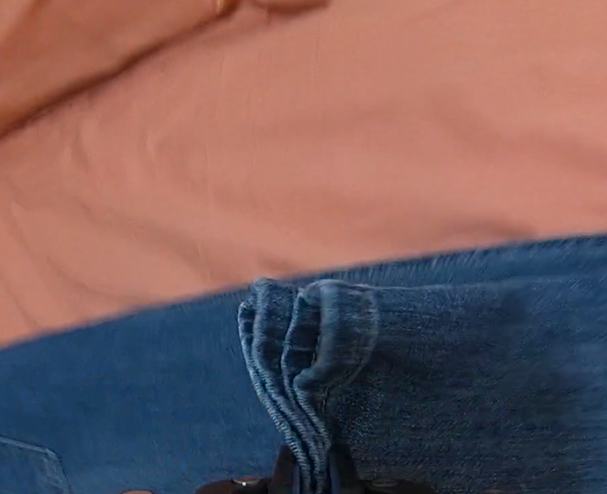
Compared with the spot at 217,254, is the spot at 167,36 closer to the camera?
no

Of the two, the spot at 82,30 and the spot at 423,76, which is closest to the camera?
The spot at 423,76 is closer to the camera.

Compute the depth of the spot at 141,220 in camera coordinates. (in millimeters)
Approximately 344mm.

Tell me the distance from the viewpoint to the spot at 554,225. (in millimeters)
Around 213mm.

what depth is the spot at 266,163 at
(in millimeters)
Estimated at 314mm.

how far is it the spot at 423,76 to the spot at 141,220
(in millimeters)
The distance is about 212mm.

